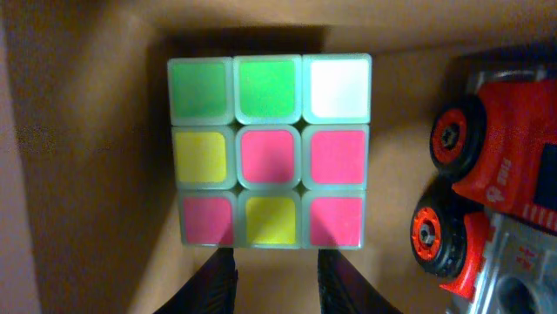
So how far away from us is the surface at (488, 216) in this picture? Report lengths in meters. 0.097 m.
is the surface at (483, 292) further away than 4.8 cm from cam Yes.
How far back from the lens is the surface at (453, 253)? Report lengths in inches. 4.2 in.
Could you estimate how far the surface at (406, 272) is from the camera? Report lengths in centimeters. 14.3 cm.
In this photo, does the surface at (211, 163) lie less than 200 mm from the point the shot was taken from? Yes.
